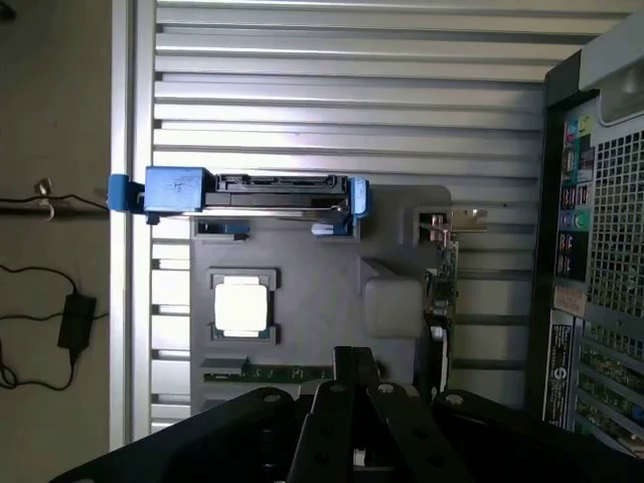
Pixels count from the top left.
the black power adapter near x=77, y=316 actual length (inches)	7.8
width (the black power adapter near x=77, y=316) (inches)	3.5
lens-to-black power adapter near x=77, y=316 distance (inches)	45.8
